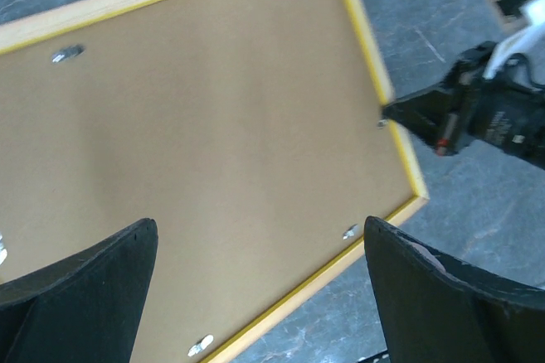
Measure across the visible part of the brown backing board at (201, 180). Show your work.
True size ≈ 37.5 cm
Edge pixels: (7, 246), (375, 123)
Apparent size = √((375 - 7)² + (246 - 123)²) = 388 px
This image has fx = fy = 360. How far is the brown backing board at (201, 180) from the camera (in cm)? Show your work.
Distance from the camera = focal length · true size / apparent size = 360 · 37.5 / 388 = 34.8 cm
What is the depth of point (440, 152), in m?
0.351
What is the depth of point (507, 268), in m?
0.571
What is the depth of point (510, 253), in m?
0.572
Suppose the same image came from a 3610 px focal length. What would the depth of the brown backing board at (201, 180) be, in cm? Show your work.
Distance from the camera = focal length · true size / apparent size = 3610 · 37.5 / 388 = 348.9 cm
